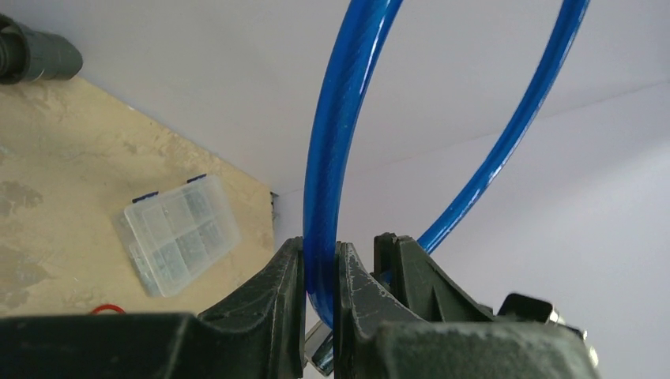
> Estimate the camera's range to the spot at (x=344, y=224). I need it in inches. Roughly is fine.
roughly 33 in
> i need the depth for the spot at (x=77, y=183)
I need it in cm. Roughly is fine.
roughly 42 cm
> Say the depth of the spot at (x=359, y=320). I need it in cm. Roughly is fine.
roughly 7 cm
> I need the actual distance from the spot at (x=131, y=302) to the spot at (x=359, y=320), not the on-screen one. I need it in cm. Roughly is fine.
roughly 49 cm
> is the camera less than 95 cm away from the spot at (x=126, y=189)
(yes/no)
yes
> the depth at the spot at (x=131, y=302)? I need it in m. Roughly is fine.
roughly 0.45 m
